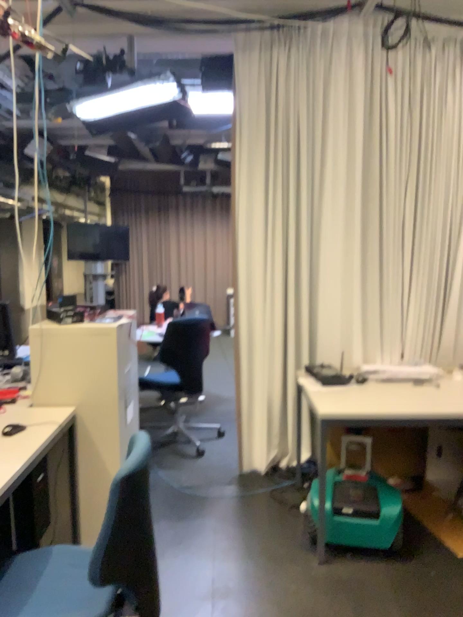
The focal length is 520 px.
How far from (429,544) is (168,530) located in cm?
133

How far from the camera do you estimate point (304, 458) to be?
3.41 metres

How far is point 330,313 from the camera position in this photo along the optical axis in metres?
3.35

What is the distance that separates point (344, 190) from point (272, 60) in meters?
0.89

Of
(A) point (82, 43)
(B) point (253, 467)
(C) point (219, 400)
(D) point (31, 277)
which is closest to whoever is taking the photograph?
(D) point (31, 277)

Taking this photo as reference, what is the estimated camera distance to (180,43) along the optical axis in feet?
10.7

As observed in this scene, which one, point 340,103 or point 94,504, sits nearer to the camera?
point 94,504

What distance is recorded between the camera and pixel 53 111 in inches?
96.3

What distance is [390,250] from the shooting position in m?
3.24

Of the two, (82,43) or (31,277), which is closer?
(31,277)

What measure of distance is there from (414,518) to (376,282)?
140 centimetres

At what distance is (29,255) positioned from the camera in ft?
8.11

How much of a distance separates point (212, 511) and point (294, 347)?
3.64 feet

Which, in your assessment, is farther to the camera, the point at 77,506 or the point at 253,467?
the point at 253,467

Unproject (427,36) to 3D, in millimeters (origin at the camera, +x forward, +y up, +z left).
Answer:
(3066, 1603, -1151)

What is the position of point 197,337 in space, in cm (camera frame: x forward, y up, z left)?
(381, -23, 26)

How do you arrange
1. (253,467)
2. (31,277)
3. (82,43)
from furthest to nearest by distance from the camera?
1. (253,467)
2. (82,43)
3. (31,277)

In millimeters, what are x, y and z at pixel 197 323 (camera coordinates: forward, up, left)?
(3814, -120, 256)

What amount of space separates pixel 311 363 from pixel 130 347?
47.0 inches

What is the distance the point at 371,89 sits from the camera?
3.13m

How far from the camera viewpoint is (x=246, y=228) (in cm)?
322

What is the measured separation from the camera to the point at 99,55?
10.2 feet

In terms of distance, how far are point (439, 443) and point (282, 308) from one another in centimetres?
127
